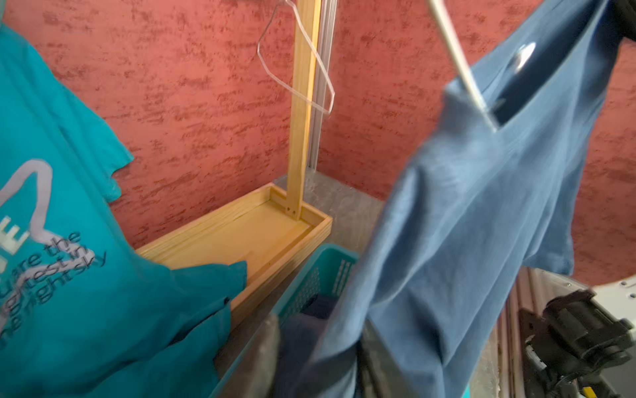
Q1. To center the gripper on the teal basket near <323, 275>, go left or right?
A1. Right, that's it.

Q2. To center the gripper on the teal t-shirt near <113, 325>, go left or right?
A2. Left, that's it.

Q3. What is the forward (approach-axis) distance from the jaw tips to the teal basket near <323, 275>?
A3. About 0.268m along the axis.

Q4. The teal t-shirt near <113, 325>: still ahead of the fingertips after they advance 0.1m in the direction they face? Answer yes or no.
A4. Yes

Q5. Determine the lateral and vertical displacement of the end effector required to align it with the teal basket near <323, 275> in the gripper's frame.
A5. It's 0.016m right and 0.242m down in the gripper's frame.

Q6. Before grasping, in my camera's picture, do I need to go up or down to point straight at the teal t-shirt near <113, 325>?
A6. Down, in the image.

